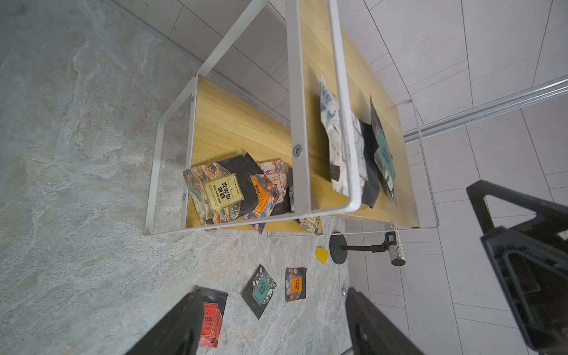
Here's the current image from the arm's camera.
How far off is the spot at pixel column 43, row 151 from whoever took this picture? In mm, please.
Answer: 266
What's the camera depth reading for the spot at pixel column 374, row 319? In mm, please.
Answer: 67
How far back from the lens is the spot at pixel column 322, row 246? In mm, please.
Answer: 687
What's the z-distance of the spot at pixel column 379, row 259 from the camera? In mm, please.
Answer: 770
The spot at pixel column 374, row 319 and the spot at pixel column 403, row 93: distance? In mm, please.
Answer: 690
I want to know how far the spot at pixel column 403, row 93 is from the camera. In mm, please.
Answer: 585
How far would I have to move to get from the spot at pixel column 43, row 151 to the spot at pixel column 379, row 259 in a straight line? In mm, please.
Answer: 927
